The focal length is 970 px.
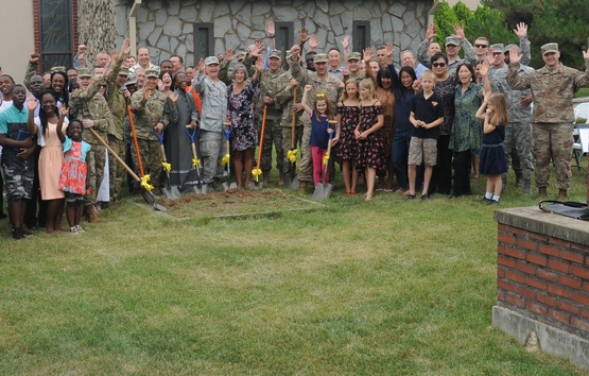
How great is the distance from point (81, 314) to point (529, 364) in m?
3.65

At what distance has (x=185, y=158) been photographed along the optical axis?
13537 millimetres

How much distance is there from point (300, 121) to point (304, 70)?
2.51 feet

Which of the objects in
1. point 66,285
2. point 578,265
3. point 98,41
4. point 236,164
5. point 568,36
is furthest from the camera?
point 568,36

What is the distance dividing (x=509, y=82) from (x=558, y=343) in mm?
6587

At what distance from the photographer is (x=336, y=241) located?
10577mm

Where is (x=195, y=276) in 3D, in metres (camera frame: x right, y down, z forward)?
(-0.95, 0.85, 9.26)

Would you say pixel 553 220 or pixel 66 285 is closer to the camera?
pixel 553 220

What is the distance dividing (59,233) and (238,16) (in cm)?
704

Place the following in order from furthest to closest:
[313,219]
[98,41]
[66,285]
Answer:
[98,41] > [313,219] > [66,285]

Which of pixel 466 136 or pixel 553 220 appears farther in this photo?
pixel 466 136

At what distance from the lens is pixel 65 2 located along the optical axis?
18.9 metres

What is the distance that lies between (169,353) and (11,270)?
10.4 feet

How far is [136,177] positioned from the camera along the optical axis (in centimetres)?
1296

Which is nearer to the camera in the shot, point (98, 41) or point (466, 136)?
point (466, 136)

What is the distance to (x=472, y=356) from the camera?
22.6ft

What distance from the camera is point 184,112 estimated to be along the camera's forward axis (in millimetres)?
13295

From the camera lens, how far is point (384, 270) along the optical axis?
9282 millimetres

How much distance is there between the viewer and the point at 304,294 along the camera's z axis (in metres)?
8.54

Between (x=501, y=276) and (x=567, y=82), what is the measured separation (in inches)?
214

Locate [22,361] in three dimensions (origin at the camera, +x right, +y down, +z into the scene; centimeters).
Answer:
(-198, 127, 698)

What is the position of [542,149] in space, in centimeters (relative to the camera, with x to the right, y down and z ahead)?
(313, -49, 1240)

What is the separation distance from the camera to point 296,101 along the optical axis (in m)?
14.0
